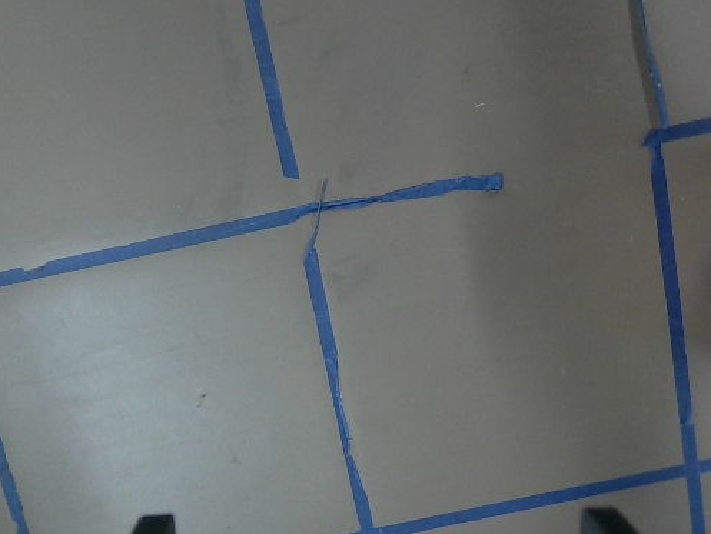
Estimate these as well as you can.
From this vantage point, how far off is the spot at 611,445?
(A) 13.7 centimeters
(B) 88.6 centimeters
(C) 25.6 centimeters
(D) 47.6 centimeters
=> D
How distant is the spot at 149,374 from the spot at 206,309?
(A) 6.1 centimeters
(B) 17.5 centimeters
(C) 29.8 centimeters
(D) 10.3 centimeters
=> A
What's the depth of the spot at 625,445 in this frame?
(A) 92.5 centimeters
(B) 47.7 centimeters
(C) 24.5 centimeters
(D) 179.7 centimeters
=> B
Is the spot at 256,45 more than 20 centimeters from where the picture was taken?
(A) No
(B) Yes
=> B
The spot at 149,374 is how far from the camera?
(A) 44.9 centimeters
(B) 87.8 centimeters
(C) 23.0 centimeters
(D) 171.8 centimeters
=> A
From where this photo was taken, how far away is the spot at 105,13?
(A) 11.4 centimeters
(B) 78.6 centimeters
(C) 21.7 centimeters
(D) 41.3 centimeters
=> D
